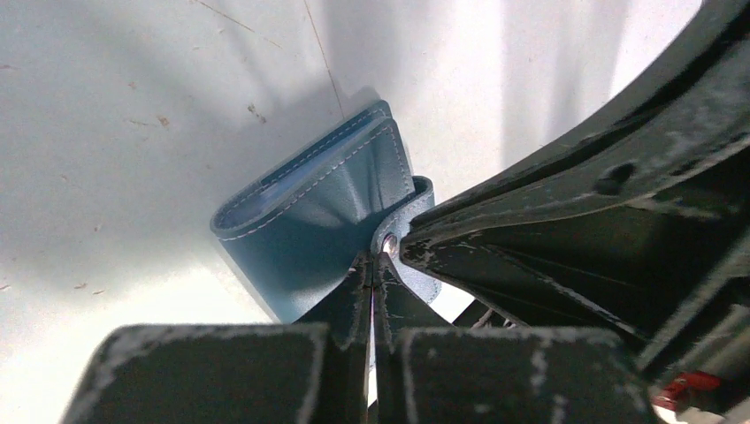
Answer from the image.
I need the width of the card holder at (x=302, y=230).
approximately 4.1 centimetres
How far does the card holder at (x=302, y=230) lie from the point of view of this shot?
approximately 12.4 centimetres
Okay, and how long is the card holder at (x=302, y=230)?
approximately 7.1 centimetres
